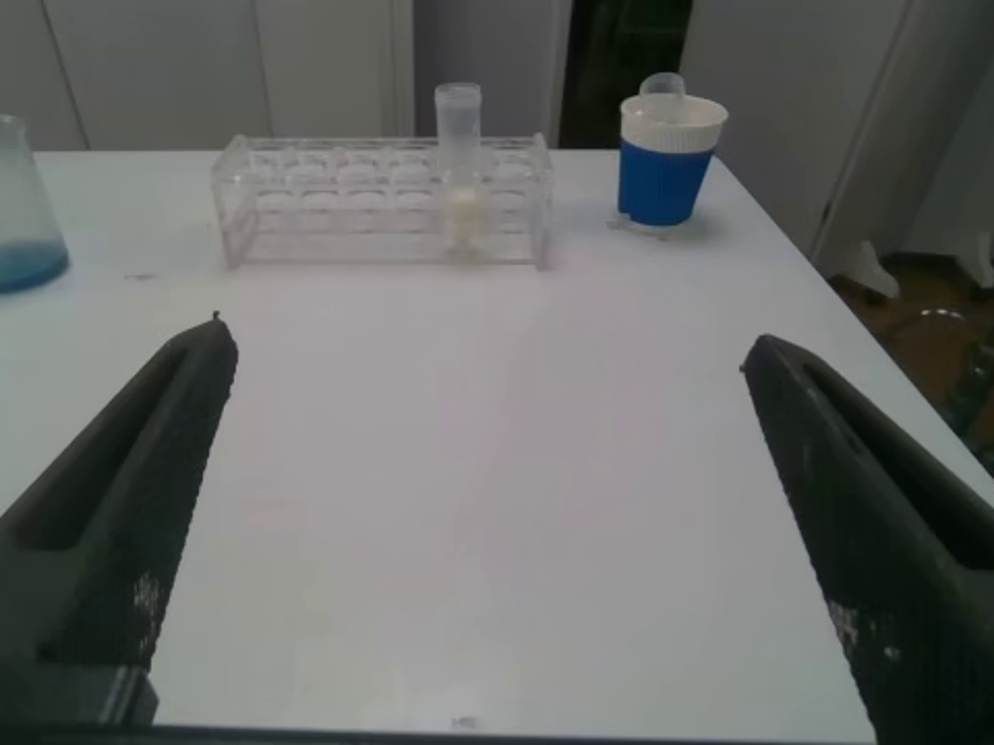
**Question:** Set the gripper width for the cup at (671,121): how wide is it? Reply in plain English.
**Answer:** Best guess: 6.7cm.

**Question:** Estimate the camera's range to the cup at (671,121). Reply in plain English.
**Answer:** It's roughly 50.1cm from the lens.

